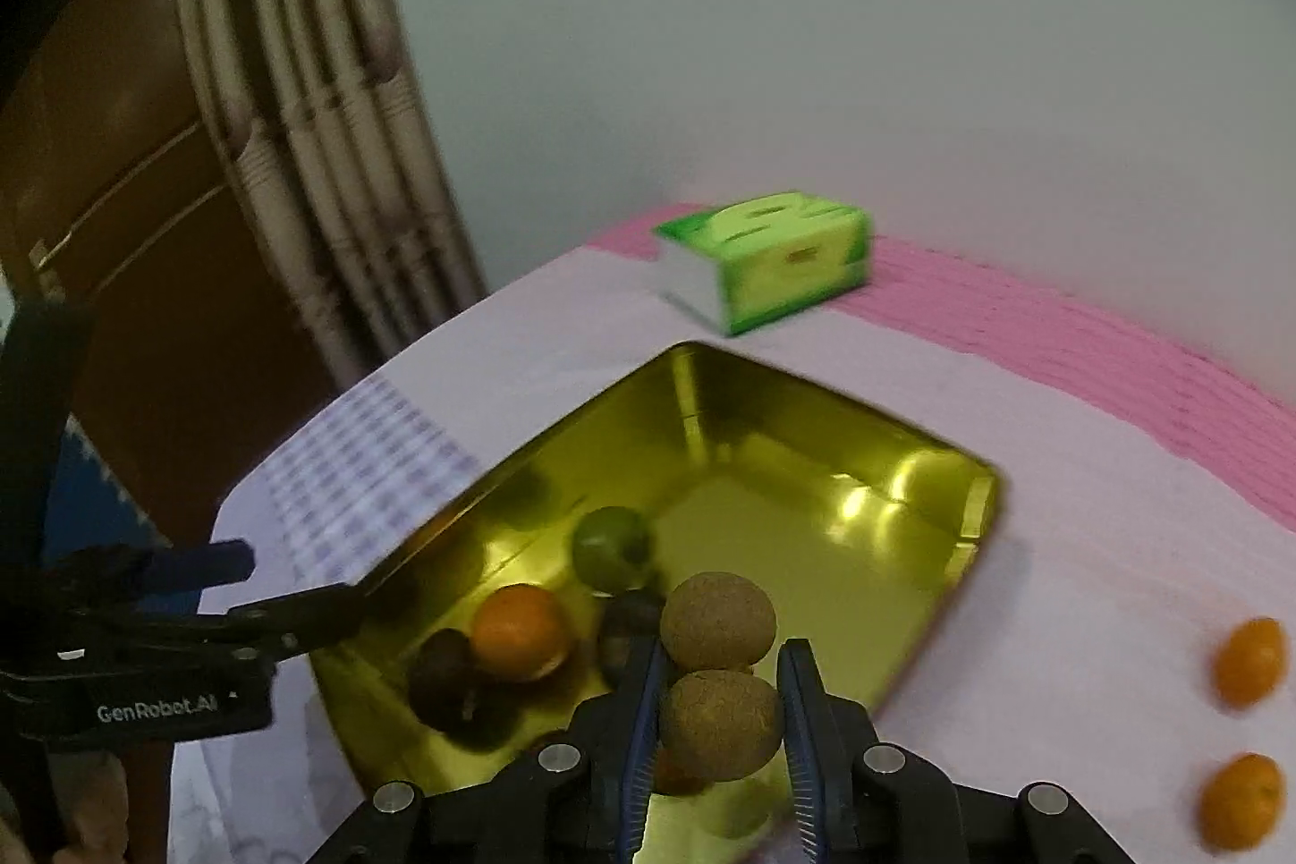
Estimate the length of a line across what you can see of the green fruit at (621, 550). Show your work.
Physical size ≈ 3.2 cm
Opposite edges: (572, 546), (651, 553)
Apparent size = √((651 - 572)² + (553 - 546)²) = 79 px
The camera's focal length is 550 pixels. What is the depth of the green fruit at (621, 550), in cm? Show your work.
Depth = focal length · physical size / apparent size = 550 · 3.2 / 79 = 22.3 cm
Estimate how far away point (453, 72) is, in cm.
66.9
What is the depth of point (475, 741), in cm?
19.1
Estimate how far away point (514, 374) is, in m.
0.365
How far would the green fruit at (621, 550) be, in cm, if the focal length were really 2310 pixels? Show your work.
Depth = focal length · physical size / apparent size = 2310 · 3.2 / 79 = 93.6 cm
